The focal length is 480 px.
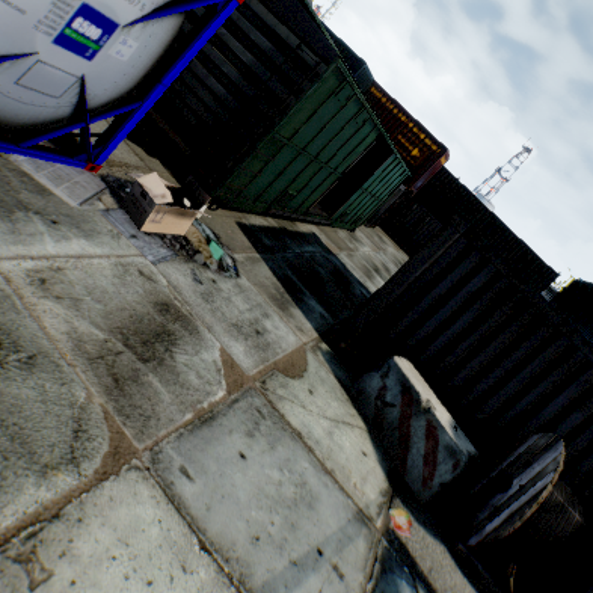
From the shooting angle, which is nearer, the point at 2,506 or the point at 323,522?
the point at 2,506

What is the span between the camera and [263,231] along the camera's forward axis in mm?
10367

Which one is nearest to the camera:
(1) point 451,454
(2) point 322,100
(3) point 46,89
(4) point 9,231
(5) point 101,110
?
(4) point 9,231

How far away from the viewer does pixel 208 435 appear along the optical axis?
4.44m

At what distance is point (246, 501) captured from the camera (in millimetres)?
4201

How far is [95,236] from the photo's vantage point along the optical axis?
541 centimetres

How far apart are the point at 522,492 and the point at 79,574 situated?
16.1 ft

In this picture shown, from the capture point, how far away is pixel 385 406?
23.0ft

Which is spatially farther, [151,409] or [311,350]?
[311,350]

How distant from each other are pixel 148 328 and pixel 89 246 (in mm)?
1115

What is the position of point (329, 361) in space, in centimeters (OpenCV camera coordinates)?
(55, 97, 773)

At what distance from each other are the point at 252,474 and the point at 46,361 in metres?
1.94

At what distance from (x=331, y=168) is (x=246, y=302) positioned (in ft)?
19.6

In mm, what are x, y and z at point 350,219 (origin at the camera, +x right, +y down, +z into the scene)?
(2092, -2971, 17963)

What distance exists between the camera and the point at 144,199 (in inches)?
241

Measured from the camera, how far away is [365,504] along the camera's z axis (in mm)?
5480

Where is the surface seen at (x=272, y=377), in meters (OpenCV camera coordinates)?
(-0.26, 0.94, 5.99)

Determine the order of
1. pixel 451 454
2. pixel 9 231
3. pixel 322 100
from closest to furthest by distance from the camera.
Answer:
pixel 9 231, pixel 451 454, pixel 322 100

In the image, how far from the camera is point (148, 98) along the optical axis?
19.8 feet

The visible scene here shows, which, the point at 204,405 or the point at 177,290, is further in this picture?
the point at 177,290

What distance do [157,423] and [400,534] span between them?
3100 millimetres

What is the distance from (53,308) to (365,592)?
3.56 metres

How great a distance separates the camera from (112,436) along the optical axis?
3.69 metres
